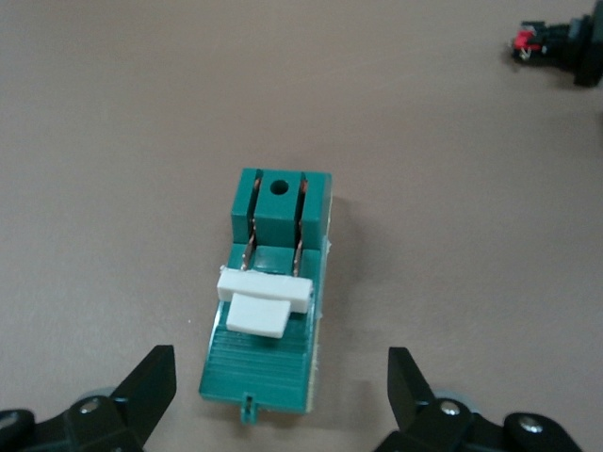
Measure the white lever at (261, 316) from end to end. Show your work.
True span: about 2.3 cm
Edge pixels: (229, 311), (288, 320)
Apparent span = sqrt((288 - 229)^2 + (320 - 311)^2) = 60 px
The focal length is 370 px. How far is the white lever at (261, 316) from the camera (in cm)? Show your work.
Depth = focal length * true span / apparent span = 370 * 2.3 / 60 = 14.2 cm
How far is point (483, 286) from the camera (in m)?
0.19
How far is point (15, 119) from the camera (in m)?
0.28
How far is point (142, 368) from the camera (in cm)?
12.9
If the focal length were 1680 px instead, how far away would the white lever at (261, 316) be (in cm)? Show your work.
Depth = focal length * true span / apparent span = 1680 * 2.3 / 60 = 64.4 cm
